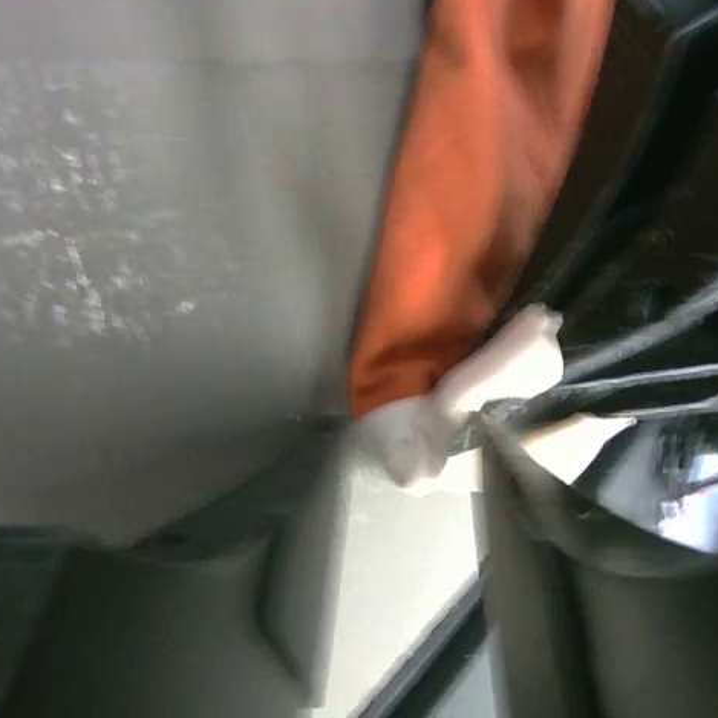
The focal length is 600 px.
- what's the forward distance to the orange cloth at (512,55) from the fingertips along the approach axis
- 83 millimeters
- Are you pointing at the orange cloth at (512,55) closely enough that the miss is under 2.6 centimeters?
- no
